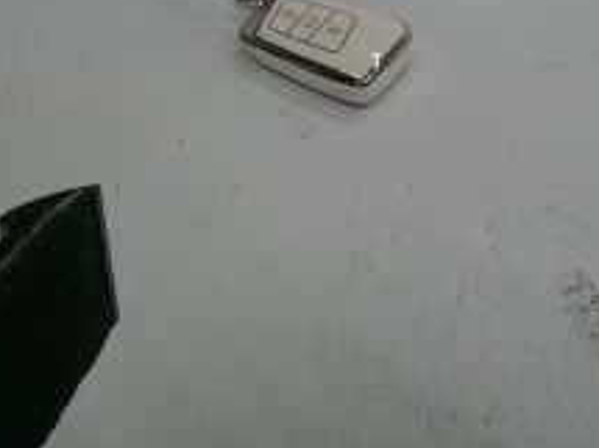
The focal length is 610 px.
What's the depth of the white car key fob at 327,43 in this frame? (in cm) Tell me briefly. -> Roughly 21.7 centimetres.
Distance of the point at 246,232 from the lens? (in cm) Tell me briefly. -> About 18.7 centimetres.
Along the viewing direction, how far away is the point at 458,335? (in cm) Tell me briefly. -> Roughly 15.8 centimetres.
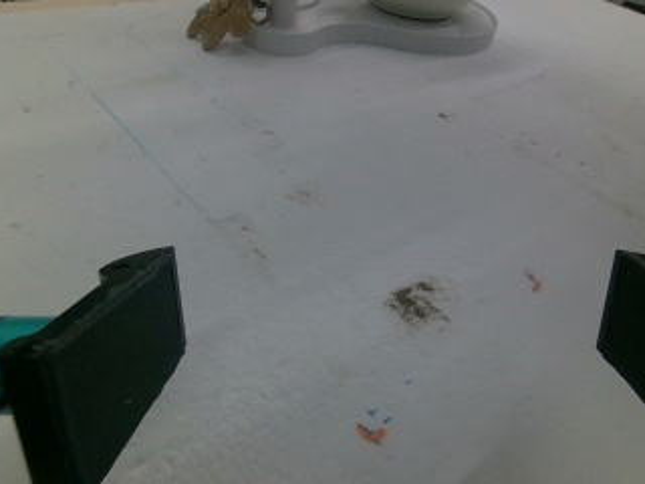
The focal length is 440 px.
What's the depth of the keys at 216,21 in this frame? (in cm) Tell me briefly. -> Roughly 30.6 centimetres.
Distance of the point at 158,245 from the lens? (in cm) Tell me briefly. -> About 17.6 centimetres.
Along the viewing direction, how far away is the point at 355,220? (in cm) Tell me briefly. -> Roughly 19.8 centimetres.
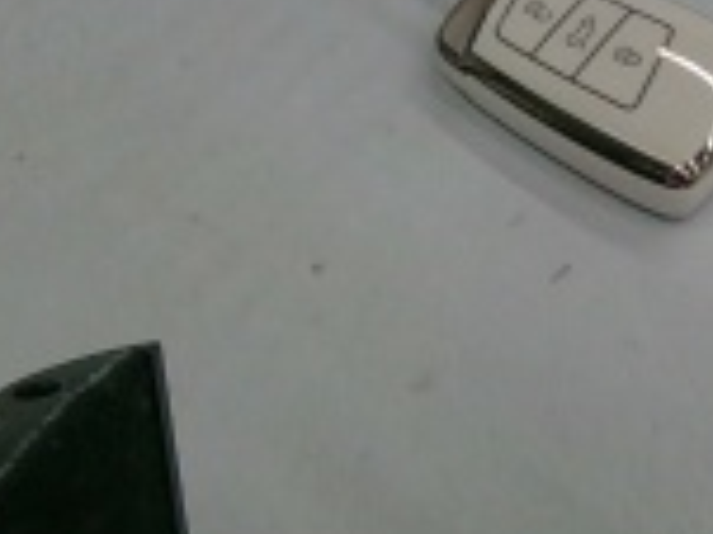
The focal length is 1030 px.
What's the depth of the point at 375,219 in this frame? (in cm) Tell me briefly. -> Roughly 19.6 centimetres.
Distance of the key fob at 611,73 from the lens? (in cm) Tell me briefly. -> About 18.8 centimetres.
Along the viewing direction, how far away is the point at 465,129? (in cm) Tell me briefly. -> Roughly 20.7 centimetres.
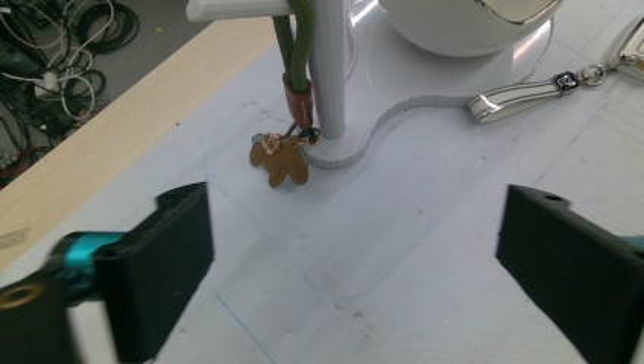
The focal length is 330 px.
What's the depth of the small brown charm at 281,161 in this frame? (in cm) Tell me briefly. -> Roughly 24.6 centimetres.
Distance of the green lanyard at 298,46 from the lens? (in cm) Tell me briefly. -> About 15.3 centimetres.
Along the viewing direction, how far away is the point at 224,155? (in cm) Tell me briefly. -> Roughly 27.0 centimetres.
